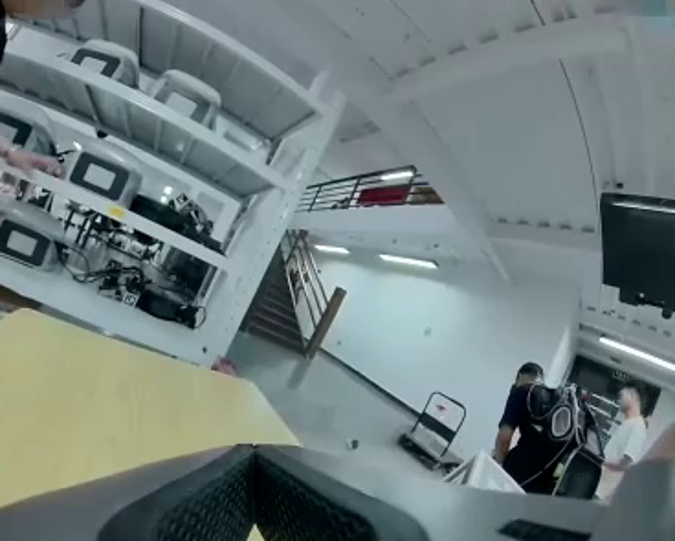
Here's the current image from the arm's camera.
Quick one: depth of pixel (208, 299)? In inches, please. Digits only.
55.3

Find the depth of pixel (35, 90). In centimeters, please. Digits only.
71.7

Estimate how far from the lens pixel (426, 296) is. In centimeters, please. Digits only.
474.3

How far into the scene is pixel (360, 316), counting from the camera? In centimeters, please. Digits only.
537.3

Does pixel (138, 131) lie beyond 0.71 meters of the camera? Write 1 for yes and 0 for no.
1

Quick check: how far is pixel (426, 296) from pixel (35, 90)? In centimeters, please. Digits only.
508.2

